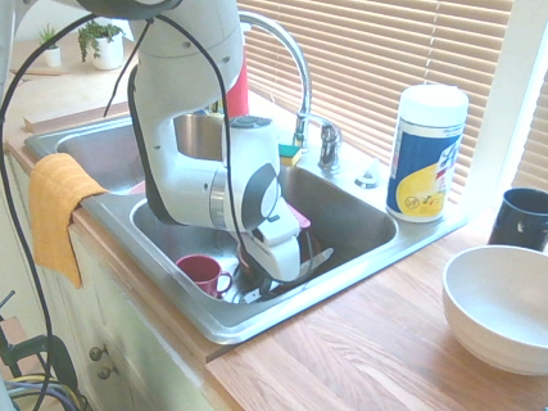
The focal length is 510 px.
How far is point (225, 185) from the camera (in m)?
0.68
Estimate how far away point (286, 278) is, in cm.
81.4
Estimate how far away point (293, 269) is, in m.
0.81
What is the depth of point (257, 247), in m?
0.85
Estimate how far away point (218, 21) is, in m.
0.52
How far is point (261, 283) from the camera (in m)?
0.92
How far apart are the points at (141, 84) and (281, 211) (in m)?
0.32
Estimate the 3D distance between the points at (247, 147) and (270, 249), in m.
0.17
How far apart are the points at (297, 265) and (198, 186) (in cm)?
21.8
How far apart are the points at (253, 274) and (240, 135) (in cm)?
30.6
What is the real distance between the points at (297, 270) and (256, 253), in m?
0.09
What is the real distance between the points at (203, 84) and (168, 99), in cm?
4.2
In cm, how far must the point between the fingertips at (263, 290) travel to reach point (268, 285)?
3.1
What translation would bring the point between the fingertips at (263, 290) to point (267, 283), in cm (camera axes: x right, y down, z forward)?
0.6, -1.6, -3.6
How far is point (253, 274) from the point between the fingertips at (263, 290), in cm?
4.3
